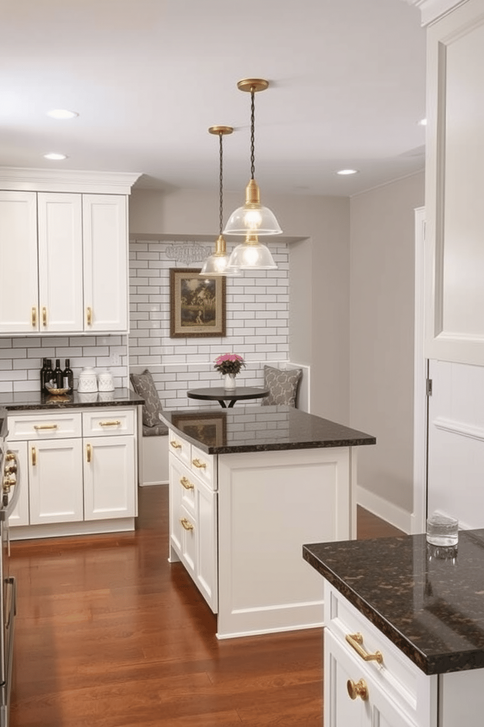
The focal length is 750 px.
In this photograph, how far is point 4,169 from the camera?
5.22 meters

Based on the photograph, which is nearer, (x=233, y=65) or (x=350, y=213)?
(x=233, y=65)

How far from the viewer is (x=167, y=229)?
6031 millimetres

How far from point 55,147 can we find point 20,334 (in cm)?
142

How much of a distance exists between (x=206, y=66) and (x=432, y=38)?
1326mm

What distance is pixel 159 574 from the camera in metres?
4.45

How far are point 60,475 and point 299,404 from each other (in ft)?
7.64

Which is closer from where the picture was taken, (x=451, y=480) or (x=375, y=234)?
(x=451, y=480)

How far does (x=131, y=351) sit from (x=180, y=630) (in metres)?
3.56

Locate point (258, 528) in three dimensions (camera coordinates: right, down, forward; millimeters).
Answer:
(76, 768, 3514)

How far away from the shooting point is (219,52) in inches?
114

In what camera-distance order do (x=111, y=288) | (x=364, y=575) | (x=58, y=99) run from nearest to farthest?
(x=364, y=575) → (x=58, y=99) → (x=111, y=288)

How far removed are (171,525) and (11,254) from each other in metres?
2.24

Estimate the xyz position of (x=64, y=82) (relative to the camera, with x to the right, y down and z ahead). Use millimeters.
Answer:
(-771, -1216, 3268)

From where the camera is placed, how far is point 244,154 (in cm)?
473

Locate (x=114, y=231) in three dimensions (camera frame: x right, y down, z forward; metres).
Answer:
(-0.93, -0.97, 5.53)

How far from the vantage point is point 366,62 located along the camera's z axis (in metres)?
3.05

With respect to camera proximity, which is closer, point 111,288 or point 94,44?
point 94,44

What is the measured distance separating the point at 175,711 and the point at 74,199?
3691 mm

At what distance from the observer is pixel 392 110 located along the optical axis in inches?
148

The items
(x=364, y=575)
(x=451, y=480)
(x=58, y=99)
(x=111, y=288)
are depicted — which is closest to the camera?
(x=364, y=575)

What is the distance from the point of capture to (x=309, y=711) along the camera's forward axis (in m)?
2.89

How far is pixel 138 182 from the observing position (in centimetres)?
570
